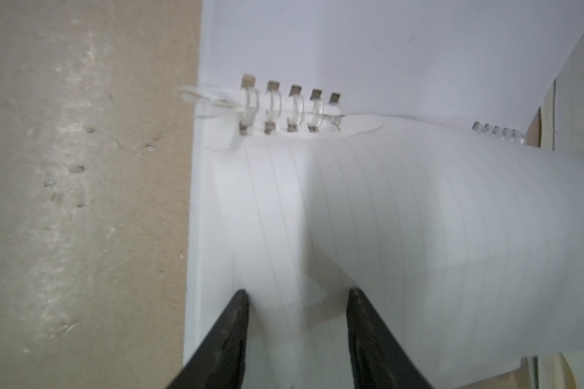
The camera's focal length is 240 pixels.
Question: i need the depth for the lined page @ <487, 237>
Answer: roughly 10.0 centimeters

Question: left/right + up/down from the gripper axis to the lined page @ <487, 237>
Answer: 7.7 centimeters right; 2.1 centimeters up

